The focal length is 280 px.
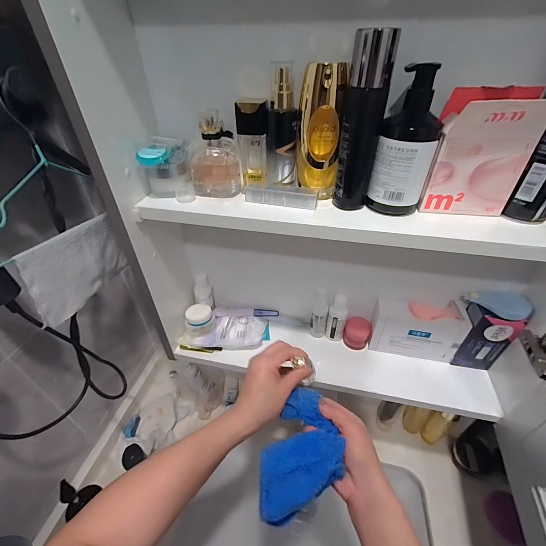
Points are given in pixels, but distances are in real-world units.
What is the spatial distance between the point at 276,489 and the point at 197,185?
0.38 m

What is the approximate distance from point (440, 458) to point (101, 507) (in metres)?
0.70

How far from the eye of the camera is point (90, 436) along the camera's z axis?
618 mm

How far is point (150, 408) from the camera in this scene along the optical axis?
69.7 centimetres

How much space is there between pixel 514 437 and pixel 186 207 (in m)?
0.56

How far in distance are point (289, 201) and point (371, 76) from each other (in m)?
0.15

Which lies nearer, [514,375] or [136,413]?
[514,375]

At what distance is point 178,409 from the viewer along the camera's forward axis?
728mm

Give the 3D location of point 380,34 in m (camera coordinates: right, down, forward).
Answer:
(0.097, -0.214, 0.252)

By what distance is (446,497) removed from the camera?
601 mm

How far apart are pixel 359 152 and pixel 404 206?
0.280ft

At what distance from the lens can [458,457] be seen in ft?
2.01

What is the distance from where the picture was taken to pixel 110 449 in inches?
25.56

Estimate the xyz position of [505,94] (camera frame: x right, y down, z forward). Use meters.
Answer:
(0.236, -0.181, 0.284)

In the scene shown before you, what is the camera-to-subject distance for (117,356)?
659 mm

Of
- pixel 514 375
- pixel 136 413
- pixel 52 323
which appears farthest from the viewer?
pixel 136 413

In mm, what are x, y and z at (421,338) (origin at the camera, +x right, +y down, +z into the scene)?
(254, 113, 479)

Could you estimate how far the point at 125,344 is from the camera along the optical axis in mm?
680

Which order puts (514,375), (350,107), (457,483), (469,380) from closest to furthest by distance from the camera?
(350,107) → (514,375) → (469,380) → (457,483)

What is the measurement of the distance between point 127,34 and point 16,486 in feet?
2.33

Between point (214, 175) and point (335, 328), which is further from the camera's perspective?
point (335, 328)

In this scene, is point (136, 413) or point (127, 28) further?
point (136, 413)

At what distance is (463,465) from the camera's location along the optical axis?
0.62 metres
